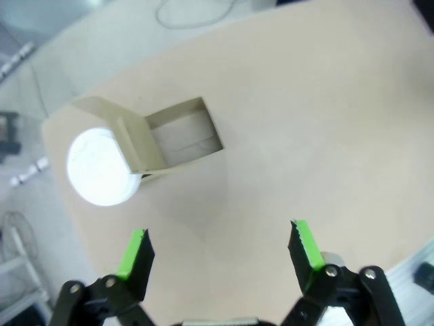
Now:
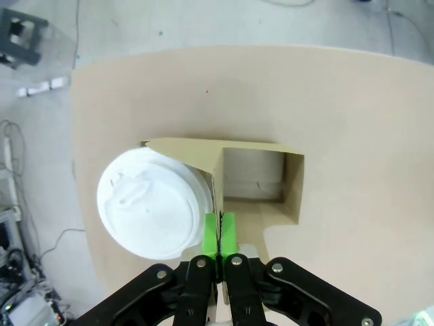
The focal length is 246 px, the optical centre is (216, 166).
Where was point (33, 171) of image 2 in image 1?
[47, 250]
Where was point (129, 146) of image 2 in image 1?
hidden
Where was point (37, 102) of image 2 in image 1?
[31, 186]
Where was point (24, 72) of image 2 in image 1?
[10, 163]
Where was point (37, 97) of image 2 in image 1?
[30, 182]
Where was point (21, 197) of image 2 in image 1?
[42, 278]
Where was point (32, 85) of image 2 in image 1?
[21, 171]
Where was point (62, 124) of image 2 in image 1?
[59, 198]
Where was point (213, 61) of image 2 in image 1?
[137, 74]
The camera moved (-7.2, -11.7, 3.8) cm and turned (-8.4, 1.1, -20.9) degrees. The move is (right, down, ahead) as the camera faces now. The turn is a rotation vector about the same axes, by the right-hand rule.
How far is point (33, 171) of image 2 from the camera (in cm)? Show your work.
Same point in image 1: (47, 250)
Lens distortion: too large to triangulate
Estimated depth: about 142.2 cm
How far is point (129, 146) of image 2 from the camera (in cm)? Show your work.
Same point in image 1: hidden, so can't triangulate
Estimated depth: about 38.8 cm
